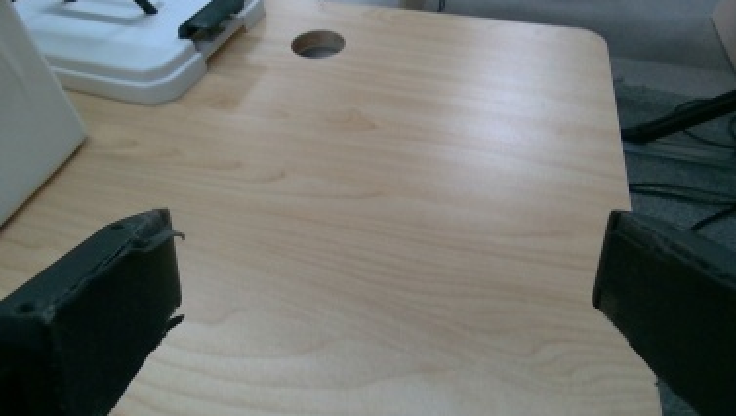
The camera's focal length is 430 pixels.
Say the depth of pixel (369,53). Pixel (369,53) sits 0.369 m from the camera.
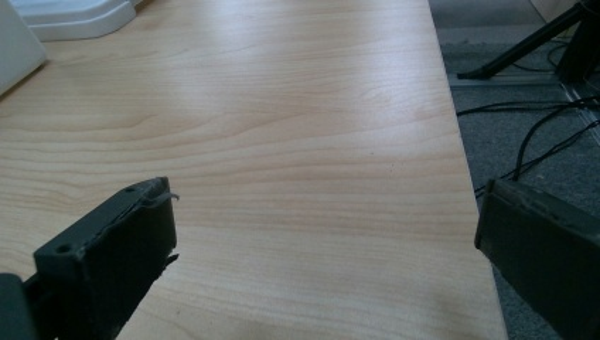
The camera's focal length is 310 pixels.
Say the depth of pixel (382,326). Pixel (382,326) sits 0.105 m from the camera.
